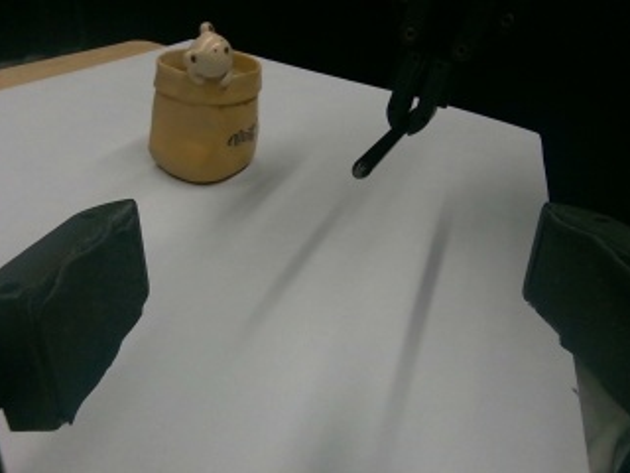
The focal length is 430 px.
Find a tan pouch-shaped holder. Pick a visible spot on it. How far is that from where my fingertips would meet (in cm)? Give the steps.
Where the fingertips would meet: at (343, 244), depth ≈ 11.2 cm
Tan pouch-shaped holder: at (205, 115), depth ≈ 28.8 cm
Forward = object depth − fingertip depth = 28.8 − 11.2 = 17.6 cm
Right of the fingertips ≈ -7.7 cm
Down from the fingertips ≈ -8.4 cm
Total distance = √(forward² + right² + down²) = √(17.6² + (-7.7)² + (-8.4)²) = 21.0 cm
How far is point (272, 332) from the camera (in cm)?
21.7
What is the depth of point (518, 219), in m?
0.344
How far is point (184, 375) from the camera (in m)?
0.190
